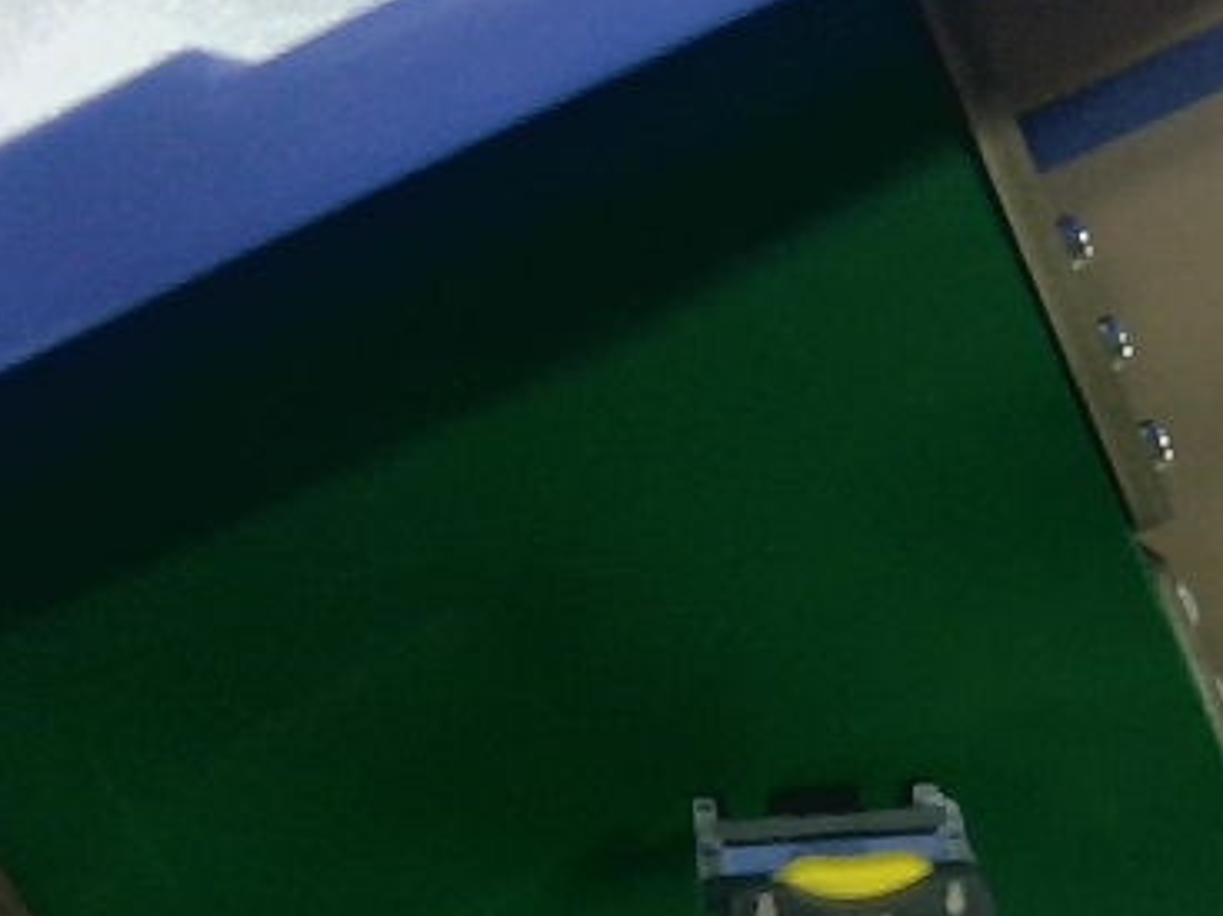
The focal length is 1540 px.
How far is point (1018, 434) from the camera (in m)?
0.191
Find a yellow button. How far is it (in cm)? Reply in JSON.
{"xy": [848, 881], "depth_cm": 15.9}
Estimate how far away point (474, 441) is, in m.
0.188
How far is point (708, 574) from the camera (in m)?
0.194
